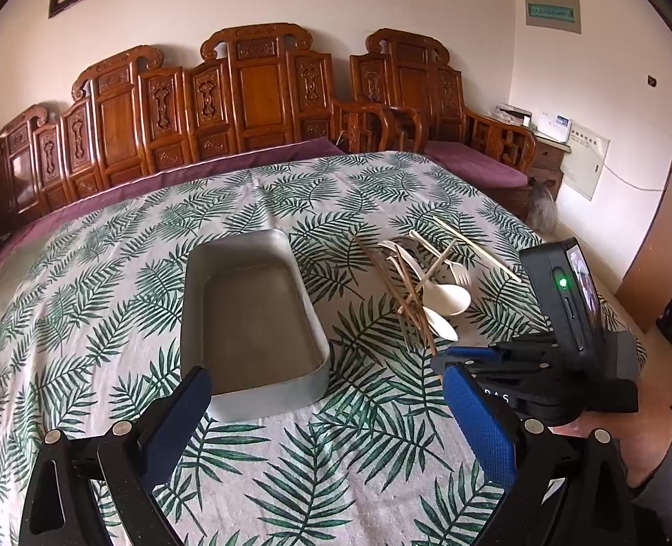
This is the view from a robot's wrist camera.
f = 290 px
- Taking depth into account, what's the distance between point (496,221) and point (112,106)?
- 1565mm.
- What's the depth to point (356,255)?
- 398mm.
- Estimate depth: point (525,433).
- 61mm.
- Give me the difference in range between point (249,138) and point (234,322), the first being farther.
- 880mm.
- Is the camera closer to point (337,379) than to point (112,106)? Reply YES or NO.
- YES.
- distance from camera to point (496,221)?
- 502mm.
